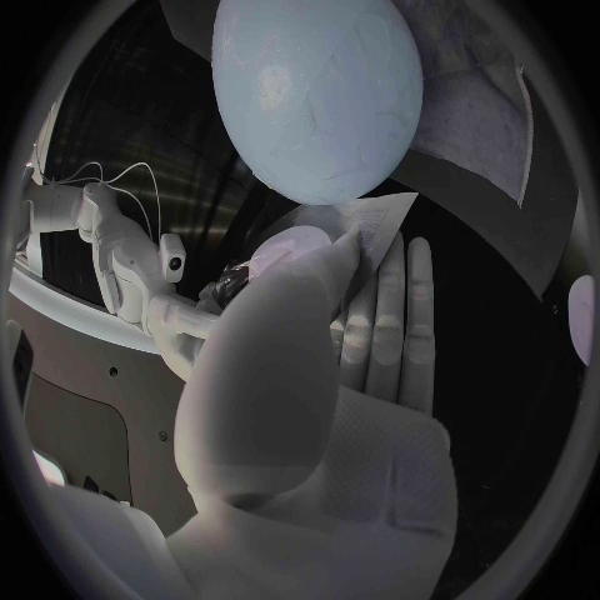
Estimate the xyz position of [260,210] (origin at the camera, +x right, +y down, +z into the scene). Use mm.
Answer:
(-304, -539, 1185)

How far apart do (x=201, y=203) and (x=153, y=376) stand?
45.65 inches

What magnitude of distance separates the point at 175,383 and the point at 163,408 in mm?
218

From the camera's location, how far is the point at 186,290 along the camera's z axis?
123.9 cm

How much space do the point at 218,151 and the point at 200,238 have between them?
0.51 meters

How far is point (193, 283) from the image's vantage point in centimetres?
123.6

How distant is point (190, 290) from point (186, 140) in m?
0.92

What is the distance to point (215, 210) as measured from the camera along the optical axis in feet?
3.51

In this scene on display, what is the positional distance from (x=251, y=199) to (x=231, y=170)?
0.23 m

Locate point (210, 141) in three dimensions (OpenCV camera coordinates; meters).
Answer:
(-0.580, -0.814, 0.818)

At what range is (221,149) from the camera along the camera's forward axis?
2.872ft

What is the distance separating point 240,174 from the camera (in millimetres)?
1018

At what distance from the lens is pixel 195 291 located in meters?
1.28

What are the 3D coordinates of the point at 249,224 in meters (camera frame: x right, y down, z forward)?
(-0.399, -0.469, 1.223)

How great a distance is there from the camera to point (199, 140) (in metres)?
0.78

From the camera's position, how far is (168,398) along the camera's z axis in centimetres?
102.7

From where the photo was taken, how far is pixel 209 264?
122.8cm
